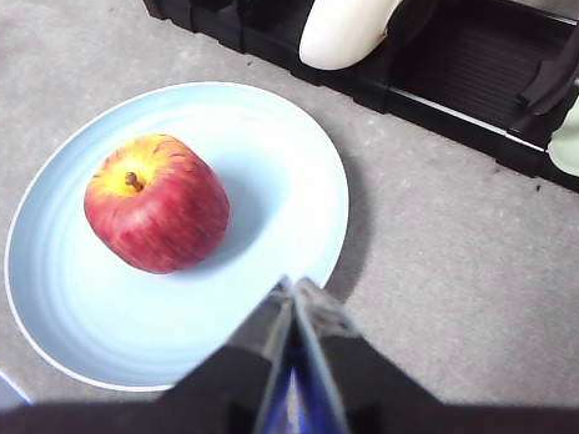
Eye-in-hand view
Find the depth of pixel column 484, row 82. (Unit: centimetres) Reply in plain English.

Along the camera's viewing axis, pixel column 484, row 82 is 36.0 centimetres out.

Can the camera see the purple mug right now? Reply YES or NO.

NO.

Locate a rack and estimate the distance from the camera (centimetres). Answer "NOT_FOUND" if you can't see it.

column 459, row 50, 37.5 centimetres

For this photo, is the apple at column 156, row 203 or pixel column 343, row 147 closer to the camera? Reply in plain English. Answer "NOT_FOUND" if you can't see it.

Depth-wise, of the apple at column 156, row 203 and pixel column 343, row 147, the nearer is the apple at column 156, row 203.

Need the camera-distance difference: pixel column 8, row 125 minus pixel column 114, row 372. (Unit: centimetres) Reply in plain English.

Pixel column 8, row 125 is more remote from the camera than pixel column 114, row 372 by 11.8 centimetres.

